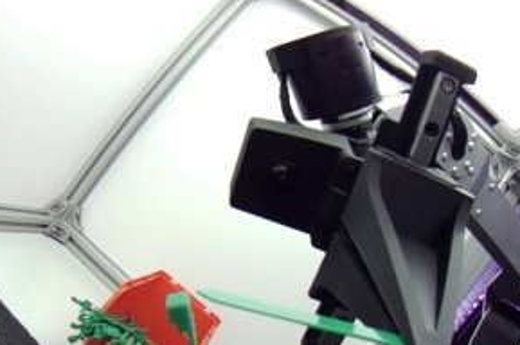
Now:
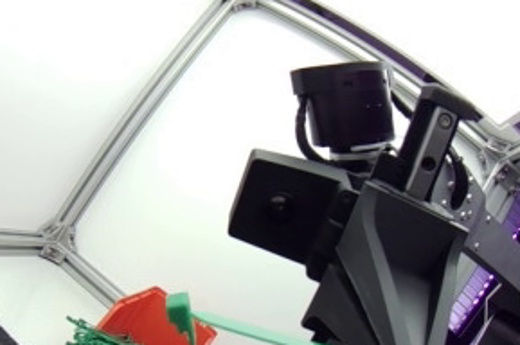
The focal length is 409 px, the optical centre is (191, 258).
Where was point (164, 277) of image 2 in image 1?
[170, 261]
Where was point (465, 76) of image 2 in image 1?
[483, 79]
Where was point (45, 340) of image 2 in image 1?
[48, 319]
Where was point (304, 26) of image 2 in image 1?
[324, 17]
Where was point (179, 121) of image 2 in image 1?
[192, 105]
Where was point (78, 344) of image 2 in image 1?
[83, 325]
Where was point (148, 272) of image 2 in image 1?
[154, 255]
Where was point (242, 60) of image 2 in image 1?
[259, 47]
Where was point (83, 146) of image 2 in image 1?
[95, 125]
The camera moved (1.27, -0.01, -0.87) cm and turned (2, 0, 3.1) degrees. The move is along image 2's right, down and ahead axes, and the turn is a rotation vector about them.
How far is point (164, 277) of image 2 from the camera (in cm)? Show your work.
Match in image 1: (170, 261)
Lens distortion: small
Corrected for the turn = (170, 261) rotated by (-2, 0, -3.1) degrees = (171, 276)
Disparity in x = 171 − 164 = 7 px, too small to triangulate
Depth ≈ 86.0 cm
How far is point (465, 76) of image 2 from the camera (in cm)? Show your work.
Match in image 1: (483, 79)
Lens distortion: too large to triangulate
Depth ≈ 59.1 cm
